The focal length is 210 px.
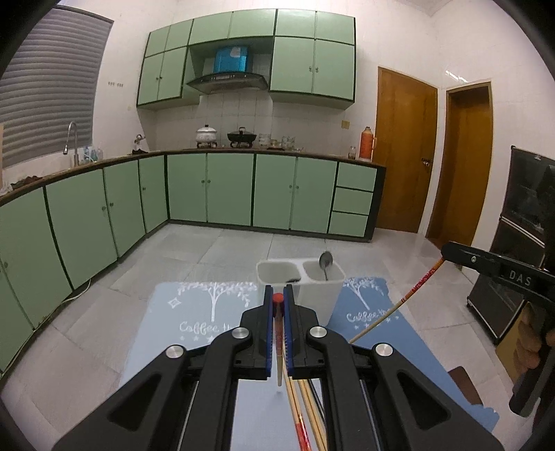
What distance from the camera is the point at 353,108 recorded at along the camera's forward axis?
1.951 metres

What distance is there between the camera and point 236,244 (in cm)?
180.1

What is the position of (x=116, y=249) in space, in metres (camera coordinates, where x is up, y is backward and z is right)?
(-0.102, -1.276, -1.222)

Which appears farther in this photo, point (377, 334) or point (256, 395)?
point (377, 334)

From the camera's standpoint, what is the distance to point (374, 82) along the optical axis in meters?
1.776

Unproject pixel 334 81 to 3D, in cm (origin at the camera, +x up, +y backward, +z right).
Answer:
(139.4, -150.3, 51.6)

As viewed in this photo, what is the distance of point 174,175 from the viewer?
1898 millimetres

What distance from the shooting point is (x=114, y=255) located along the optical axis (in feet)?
4.100

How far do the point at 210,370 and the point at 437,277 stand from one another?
205.4 centimetres

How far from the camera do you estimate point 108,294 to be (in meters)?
1.007

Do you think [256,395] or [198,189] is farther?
[198,189]

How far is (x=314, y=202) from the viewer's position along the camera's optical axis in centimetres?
189.7

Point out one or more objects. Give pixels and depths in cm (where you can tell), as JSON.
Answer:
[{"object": "white two-compartment holder", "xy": [314, 288], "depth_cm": 33.4}, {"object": "black appliance", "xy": [520, 243]}, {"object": "metal spoon", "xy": [326, 261], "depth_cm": 38.3}, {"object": "red-tipped chopstick", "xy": [278, 346]}]

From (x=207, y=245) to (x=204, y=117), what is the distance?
154.6 cm

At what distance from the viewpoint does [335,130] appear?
2081 mm

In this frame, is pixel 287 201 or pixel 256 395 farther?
pixel 287 201

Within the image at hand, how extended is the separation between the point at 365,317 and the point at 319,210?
5.162 ft

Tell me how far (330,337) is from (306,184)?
1.852m
